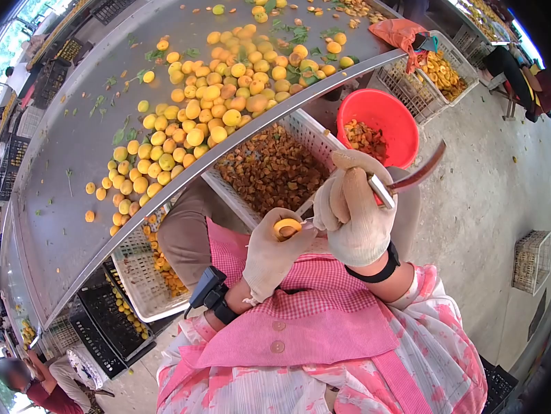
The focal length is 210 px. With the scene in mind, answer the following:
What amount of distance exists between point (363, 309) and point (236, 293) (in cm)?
17.9

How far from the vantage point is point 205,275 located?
29.5 cm

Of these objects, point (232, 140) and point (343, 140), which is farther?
point (343, 140)

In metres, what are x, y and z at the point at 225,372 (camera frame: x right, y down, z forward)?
(-0.059, 0.204, 0.197)

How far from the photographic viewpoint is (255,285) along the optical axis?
0.869 feet

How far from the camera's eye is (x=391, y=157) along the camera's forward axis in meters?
0.764

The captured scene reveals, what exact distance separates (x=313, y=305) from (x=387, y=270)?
0.108 metres

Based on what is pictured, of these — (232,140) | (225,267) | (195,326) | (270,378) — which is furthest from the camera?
(225,267)

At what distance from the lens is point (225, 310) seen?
0.268 metres

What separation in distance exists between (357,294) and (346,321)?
0.063 meters

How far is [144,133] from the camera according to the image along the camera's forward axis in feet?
1.631

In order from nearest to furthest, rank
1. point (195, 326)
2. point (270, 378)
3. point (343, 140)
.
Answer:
point (270, 378) → point (195, 326) → point (343, 140)

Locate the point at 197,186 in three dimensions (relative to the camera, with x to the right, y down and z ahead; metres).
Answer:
(-0.269, -0.072, 0.697)

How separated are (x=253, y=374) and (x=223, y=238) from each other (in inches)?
16.80

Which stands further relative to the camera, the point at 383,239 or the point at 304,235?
the point at 304,235

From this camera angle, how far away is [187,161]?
0.449 metres

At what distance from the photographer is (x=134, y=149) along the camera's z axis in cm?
46.8

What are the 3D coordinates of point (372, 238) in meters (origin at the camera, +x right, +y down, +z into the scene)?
(0.086, 0.027, 0.173)

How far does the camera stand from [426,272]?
0.254m

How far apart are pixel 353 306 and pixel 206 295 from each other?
0.697 feet

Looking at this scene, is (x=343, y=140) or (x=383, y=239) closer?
(x=383, y=239)

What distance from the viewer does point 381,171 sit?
0.545 feet

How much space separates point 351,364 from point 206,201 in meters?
0.658
